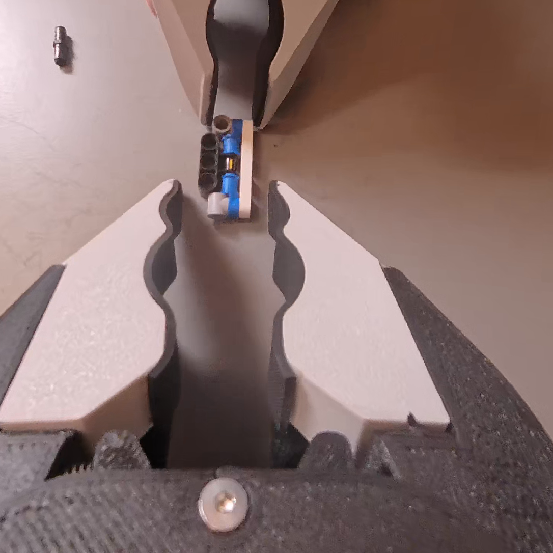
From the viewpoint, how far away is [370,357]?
79mm

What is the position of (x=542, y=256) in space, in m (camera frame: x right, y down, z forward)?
(0.096, -0.009, 0.166)

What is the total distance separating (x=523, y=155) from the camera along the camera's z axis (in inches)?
6.75

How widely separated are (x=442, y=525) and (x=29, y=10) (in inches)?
8.38

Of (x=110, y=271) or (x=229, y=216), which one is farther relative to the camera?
(x=229, y=216)

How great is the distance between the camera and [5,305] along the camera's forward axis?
13.5 cm

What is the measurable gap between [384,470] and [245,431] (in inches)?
3.24

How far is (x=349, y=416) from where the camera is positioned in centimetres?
6.9

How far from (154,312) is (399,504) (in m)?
0.051

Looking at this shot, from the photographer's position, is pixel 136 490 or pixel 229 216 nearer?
pixel 136 490

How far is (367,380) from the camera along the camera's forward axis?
0.246 ft

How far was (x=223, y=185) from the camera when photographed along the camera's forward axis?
14.7 centimetres

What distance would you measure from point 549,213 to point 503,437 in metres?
0.130

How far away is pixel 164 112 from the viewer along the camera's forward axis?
15.3 centimetres

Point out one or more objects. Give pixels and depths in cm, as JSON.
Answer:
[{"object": "tan table", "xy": [425, 158], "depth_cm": 16.6}, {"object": "loose black pin", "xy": [60, 46], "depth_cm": 14.6}]

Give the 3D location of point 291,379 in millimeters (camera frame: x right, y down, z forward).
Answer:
(2, 17, 74)

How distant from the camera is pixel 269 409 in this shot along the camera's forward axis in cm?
14.4
